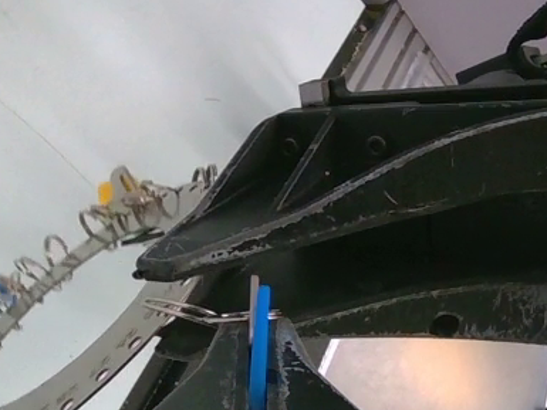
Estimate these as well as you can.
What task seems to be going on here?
Handling metal rings or keys
From this vantage point, how far off is the spot at (371, 161), in cm?
18.9 cm
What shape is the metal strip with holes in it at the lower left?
It is a long, flat strip that bends in a curve.
The spot at (259, 363) is how far from the camera, in cm?
10.7 cm
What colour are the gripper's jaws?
Black, with worn grey edges
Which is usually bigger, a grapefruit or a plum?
A grapefruit
what depth is the spot at (321, 386) at
Report lengths in cm.
9.6 cm
